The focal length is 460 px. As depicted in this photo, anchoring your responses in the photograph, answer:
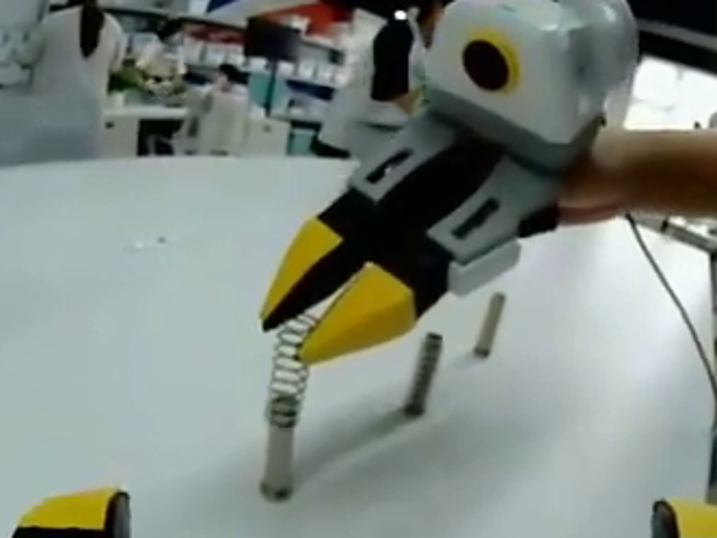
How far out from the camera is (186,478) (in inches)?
8.17

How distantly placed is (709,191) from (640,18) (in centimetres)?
489.9

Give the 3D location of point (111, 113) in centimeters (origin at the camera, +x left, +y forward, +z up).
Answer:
(156.1, 245.8, 97.6)

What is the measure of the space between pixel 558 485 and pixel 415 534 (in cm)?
10.4

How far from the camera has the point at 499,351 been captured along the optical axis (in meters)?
0.401

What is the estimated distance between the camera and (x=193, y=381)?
0.287 metres

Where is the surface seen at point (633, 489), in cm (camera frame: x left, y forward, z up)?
(-17.9, 23.6, -14.5)

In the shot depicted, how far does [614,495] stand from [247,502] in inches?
8.66

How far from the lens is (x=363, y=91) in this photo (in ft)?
4.883

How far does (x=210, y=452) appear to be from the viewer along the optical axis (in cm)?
22.9

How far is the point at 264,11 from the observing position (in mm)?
5019

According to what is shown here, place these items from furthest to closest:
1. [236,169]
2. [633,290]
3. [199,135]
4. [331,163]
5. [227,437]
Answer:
[199,135] → [331,163] → [236,169] → [633,290] → [227,437]

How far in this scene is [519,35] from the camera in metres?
0.149

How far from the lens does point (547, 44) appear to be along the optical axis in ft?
0.476

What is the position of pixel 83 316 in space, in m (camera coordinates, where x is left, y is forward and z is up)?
(0.230, 0.331, -0.036)

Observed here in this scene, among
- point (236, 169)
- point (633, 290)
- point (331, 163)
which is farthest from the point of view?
point (331, 163)

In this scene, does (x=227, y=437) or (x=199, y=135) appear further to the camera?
(x=199, y=135)

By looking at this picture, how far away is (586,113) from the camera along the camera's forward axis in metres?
0.167

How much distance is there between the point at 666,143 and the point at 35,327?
0.452 metres

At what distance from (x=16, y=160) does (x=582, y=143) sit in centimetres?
118.4

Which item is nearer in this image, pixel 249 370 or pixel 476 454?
pixel 476 454

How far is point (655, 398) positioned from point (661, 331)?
0.724 feet

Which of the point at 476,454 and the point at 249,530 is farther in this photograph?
the point at 476,454
